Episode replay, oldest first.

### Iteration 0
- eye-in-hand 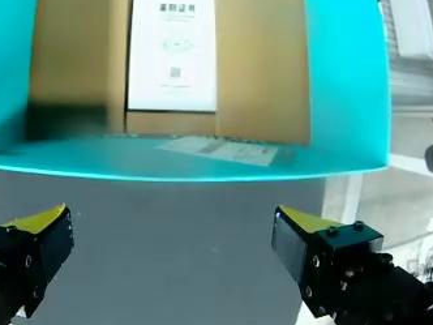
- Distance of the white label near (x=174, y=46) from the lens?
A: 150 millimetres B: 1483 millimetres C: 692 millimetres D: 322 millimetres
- D
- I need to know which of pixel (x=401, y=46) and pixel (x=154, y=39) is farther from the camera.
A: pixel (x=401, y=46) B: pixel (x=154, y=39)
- A

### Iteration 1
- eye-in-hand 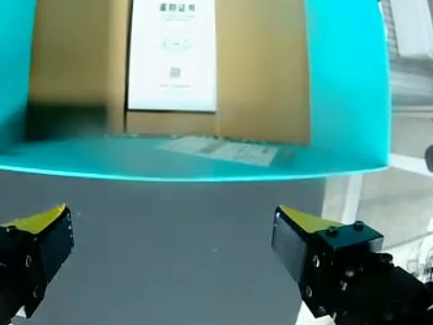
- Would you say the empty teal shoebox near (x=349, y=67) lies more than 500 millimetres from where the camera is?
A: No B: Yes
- A

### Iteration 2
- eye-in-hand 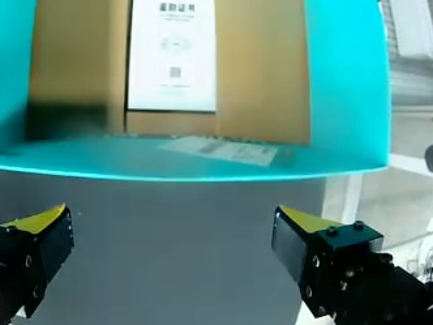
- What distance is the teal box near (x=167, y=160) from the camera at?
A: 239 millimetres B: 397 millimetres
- A
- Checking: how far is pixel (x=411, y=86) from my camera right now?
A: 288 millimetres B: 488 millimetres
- B
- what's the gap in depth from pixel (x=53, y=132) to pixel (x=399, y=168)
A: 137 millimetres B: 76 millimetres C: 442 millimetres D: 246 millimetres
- D
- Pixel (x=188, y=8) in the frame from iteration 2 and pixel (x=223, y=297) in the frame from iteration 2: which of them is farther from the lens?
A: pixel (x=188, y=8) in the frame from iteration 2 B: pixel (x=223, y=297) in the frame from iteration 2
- B
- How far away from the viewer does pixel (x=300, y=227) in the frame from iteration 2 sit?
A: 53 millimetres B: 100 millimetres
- B

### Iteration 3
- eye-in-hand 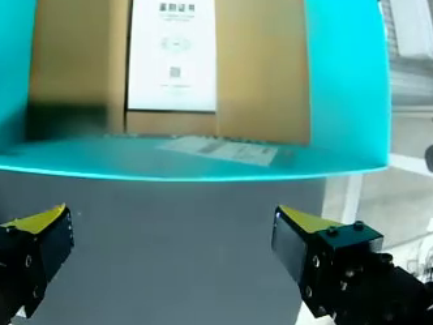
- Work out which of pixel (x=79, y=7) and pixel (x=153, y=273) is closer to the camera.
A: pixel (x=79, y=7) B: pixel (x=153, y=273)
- A
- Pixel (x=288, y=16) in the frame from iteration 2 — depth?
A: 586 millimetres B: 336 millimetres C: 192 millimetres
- B
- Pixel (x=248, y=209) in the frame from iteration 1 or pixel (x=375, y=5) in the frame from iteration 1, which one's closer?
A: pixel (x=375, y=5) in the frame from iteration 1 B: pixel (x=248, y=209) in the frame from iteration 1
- A
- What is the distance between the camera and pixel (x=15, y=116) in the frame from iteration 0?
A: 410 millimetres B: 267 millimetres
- B
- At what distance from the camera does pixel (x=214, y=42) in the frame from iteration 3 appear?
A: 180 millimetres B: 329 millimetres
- B
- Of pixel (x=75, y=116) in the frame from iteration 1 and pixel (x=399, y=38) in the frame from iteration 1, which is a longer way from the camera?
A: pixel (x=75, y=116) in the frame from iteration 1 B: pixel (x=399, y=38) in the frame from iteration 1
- B
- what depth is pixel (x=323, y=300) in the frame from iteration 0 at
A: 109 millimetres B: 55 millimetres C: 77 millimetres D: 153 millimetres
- C
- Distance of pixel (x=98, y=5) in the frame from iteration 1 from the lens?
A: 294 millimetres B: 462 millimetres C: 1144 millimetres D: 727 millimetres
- A
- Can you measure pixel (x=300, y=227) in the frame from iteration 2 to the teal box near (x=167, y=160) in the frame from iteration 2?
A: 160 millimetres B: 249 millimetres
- A
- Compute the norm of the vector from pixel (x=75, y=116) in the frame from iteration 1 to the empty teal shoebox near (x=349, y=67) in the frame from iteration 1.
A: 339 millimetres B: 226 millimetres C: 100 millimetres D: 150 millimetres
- A
